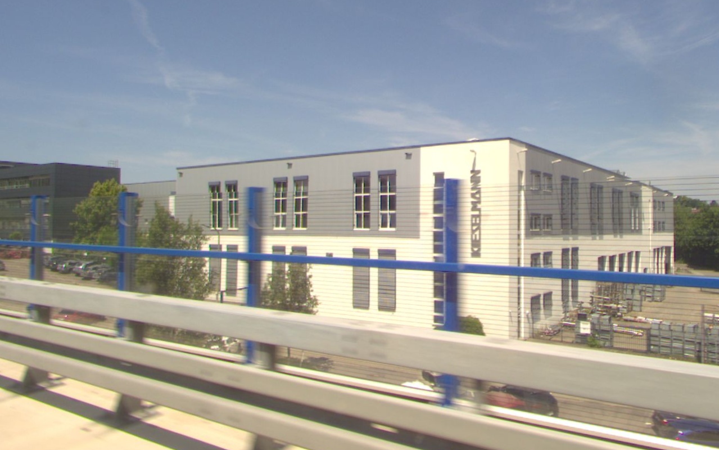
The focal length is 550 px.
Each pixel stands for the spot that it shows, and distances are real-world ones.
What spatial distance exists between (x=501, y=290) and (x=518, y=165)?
394 inches

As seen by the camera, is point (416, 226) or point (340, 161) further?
point (340, 161)

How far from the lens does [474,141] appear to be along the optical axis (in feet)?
148

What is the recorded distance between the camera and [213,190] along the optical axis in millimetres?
67607

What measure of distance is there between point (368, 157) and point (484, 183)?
1260cm

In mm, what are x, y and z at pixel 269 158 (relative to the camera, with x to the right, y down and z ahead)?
(-9619, -7001, 61375)

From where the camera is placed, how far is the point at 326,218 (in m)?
55.8

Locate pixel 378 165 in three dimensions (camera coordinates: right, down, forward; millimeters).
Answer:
(1839, -5408, 51638)

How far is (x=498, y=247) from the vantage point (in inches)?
1728

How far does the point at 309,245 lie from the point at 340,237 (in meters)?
4.29

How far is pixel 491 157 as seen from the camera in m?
44.3

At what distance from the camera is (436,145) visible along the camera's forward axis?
156 feet

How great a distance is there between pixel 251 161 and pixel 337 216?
14080 millimetres

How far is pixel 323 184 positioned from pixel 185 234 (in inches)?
1085

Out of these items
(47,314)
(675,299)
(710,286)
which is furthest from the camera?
(675,299)

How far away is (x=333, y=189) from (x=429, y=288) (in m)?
14.2

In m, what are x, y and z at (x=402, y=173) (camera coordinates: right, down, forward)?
(3.96, -4.50, 49.93)

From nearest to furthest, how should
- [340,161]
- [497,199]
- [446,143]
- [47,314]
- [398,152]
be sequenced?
[47,314] → [497,199] → [446,143] → [398,152] → [340,161]

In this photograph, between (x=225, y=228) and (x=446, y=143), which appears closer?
(x=446, y=143)

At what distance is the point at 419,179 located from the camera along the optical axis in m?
48.7

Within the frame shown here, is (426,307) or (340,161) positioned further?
(340,161)

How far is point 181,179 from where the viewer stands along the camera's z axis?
71258 millimetres

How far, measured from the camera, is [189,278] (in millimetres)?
30524
